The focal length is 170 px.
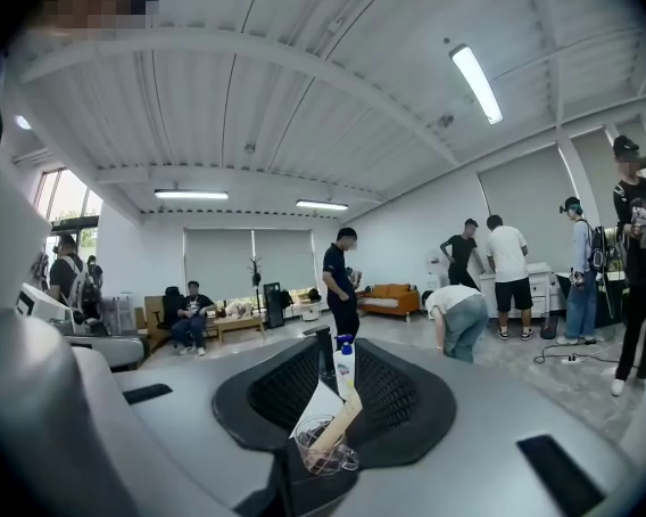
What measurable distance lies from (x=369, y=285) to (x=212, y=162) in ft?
14.646

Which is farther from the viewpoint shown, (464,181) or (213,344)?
(213,344)

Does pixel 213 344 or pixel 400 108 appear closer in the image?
pixel 400 108

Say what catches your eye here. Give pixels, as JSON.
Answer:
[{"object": "cup", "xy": [322, 454]}]

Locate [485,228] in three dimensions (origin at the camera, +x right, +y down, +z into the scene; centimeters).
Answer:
(278.5, -51.2, 220.2)

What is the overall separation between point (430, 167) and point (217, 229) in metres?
5.051

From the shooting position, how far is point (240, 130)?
1671 millimetres

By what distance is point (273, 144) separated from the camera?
6.599 feet

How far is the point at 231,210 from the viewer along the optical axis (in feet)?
12.967

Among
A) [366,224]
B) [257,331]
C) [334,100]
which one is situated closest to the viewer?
[334,100]

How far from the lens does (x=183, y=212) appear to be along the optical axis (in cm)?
352.6

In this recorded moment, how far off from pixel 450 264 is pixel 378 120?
242.5cm

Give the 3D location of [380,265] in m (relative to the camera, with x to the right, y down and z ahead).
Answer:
(1.494, 0.198, 4.295)

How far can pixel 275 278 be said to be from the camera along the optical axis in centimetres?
464.3

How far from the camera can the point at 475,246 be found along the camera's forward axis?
2.183 metres

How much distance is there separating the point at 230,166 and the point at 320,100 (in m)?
1.688

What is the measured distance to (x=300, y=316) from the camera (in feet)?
15.059

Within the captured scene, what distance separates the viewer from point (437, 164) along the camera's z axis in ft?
8.525
